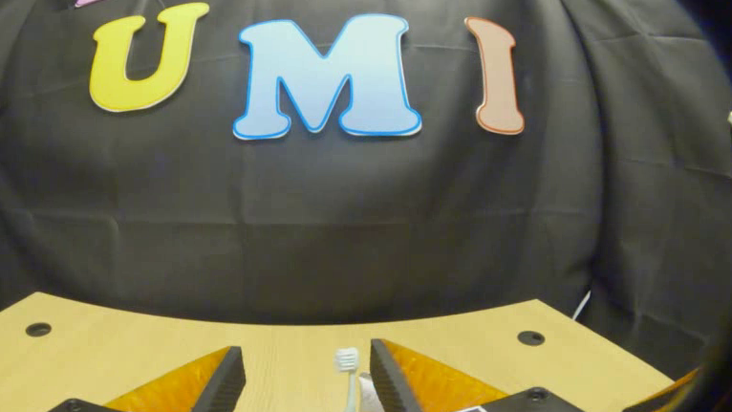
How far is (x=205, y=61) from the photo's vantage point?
0.60 meters

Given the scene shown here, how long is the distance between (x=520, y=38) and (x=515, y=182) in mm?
522

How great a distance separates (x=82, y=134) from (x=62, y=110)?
149 millimetres

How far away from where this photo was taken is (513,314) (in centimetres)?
60.2

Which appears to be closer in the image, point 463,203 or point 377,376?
point 377,376

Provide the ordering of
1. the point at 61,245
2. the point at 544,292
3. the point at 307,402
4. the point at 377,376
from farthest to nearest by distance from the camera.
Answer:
the point at 544,292 → the point at 61,245 → the point at 307,402 → the point at 377,376

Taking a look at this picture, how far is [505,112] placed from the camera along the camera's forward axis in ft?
2.33

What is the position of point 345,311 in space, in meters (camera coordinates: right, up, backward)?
(-0.041, -0.281, -0.684)

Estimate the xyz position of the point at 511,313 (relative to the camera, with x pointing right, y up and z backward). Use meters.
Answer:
(0.350, -0.271, -0.614)

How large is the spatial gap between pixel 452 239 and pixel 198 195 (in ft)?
2.00

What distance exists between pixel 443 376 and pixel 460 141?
0.68m

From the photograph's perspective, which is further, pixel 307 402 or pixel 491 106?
pixel 491 106

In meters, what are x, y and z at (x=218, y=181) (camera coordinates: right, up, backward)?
(-0.326, 0.065, -0.621)

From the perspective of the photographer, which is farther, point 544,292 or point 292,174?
point 544,292

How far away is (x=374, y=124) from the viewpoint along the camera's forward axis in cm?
67.1

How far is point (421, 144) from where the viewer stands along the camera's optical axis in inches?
27.33

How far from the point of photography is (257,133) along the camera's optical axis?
0.63m

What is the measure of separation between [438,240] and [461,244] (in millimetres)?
66

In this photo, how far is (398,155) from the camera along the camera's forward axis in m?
0.69

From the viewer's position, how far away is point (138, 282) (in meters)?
0.58

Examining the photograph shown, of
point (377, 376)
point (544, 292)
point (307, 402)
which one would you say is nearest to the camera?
point (377, 376)

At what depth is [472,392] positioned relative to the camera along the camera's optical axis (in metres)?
0.09

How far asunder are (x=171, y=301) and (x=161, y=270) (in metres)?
0.09
